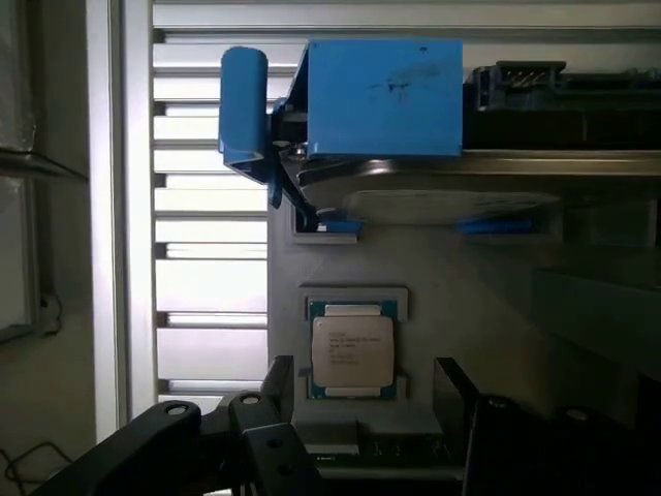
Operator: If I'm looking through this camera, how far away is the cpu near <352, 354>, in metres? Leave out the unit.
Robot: 0.211
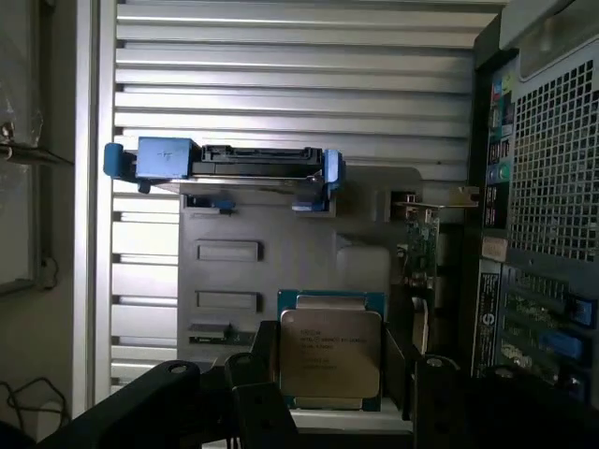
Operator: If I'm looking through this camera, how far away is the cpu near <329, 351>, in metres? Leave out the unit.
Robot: 0.143
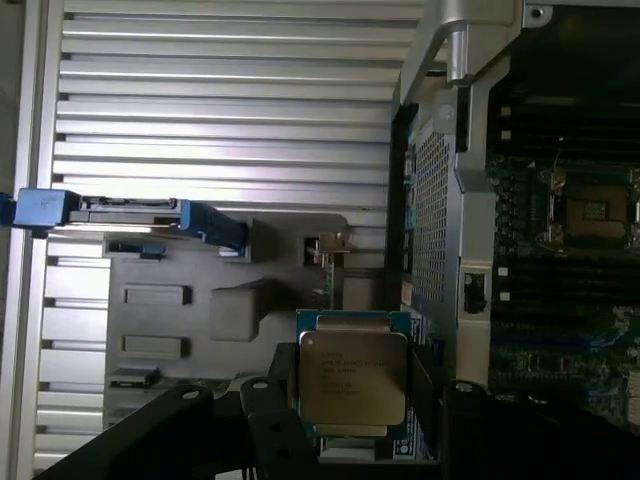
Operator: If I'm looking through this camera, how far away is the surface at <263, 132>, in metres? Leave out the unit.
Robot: 0.374
